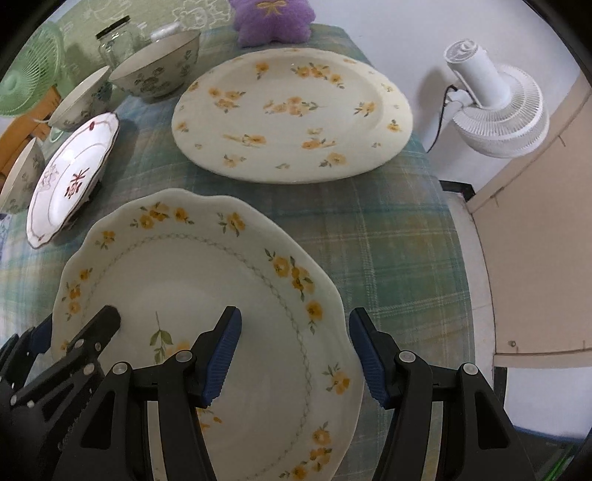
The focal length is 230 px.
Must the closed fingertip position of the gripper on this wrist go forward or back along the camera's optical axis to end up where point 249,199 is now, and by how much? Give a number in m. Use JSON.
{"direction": "forward", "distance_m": 0.027}

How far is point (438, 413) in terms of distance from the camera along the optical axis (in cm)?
10.9

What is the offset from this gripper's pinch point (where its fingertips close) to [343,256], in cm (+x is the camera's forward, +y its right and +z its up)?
(1.5, 3.1, 3.4)

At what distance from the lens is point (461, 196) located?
1003 millimetres

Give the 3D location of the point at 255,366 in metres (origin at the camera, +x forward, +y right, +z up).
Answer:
(0.113, -0.021, -0.062)

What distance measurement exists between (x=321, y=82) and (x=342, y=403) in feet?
0.89

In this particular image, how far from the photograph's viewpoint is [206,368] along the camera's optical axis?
0.07 m

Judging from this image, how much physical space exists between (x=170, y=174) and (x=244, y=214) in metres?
0.11

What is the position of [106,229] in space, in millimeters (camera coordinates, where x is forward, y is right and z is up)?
(114, -126, 16)

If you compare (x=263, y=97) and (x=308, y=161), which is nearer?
(x=308, y=161)

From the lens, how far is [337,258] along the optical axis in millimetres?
144

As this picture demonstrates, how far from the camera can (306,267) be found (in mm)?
106

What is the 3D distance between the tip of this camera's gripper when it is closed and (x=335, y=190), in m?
0.09

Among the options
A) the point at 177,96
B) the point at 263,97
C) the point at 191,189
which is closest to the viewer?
the point at 191,189

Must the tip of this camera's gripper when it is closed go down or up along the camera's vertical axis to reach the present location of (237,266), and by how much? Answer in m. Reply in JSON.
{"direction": "up", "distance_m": 0.029}

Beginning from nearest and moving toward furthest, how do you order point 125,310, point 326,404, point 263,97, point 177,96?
point 326,404 < point 125,310 < point 263,97 < point 177,96

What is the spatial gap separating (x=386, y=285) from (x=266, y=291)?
0.253 feet

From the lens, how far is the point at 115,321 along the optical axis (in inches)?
4.46

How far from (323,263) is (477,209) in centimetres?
125.0

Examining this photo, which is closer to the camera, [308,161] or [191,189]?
[308,161]

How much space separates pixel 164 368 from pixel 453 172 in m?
1.21

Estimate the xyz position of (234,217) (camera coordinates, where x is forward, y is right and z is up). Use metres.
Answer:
(0.117, -0.032, 0.019)

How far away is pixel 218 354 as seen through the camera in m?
0.08

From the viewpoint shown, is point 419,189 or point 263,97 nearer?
point 419,189

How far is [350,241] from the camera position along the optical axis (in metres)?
0.15

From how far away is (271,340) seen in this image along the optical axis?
0.11 meters

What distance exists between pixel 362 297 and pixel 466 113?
1.768 feet
